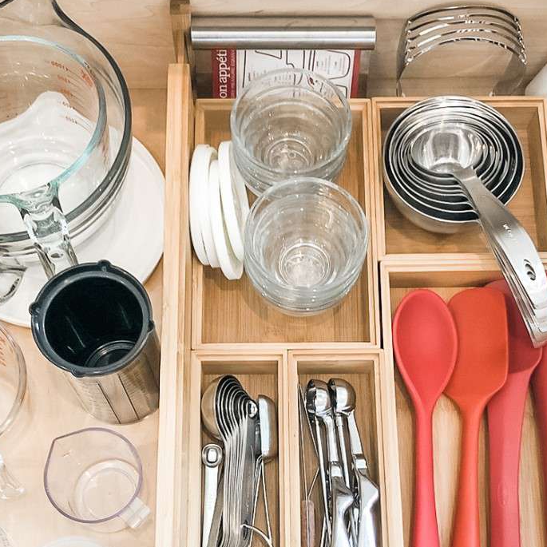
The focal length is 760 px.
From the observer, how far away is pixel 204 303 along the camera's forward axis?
83cm

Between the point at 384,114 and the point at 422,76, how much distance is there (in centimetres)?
7

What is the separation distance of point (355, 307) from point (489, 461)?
0.21m

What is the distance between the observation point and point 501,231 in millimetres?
712

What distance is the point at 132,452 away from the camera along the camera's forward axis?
0.75 metres

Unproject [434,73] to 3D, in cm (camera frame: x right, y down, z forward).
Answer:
(18, -23, 89)

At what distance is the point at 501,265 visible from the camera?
0.72m

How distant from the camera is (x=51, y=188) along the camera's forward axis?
25.4 inches

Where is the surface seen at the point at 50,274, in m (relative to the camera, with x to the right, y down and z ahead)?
(-0.21, 0.00, 0.73)

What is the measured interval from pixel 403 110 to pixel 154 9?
0.29m

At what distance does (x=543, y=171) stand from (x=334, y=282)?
282 millimetres

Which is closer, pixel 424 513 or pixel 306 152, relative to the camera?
pixel 424 513

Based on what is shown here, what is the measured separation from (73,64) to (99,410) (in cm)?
34

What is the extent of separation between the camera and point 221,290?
2.76 feet

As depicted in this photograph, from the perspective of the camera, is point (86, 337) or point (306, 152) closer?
point (86, 337)

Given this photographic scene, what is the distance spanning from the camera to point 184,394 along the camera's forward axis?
727 millimetres

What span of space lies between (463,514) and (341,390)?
173mm

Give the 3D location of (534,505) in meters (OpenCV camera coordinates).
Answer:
(0.27, 0.24, 0.76)

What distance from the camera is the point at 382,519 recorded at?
71 centimetres

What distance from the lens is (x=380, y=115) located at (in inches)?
34.2
